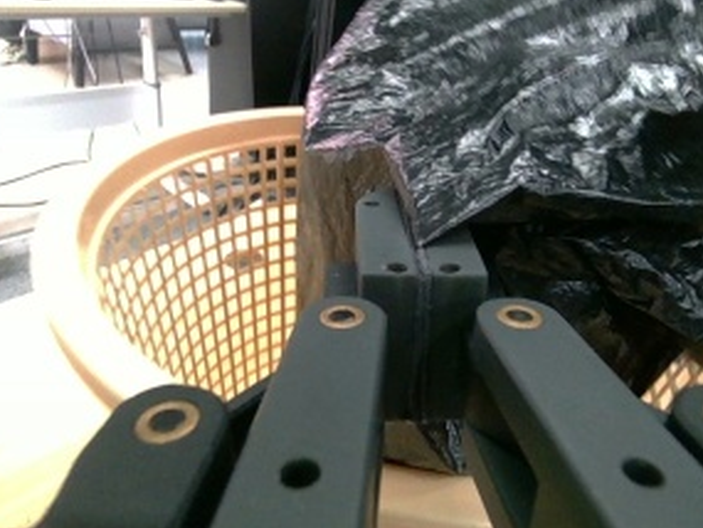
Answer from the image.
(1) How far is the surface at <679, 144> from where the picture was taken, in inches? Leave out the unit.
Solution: 4.3
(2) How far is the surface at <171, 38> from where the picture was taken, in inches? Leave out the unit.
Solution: 127.4
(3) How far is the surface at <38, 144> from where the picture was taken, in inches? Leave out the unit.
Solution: 90.8
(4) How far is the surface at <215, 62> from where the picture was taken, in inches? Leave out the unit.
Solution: 83.1
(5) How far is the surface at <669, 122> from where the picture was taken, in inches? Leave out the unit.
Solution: 4.2
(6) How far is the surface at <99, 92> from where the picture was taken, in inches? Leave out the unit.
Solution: 72.8
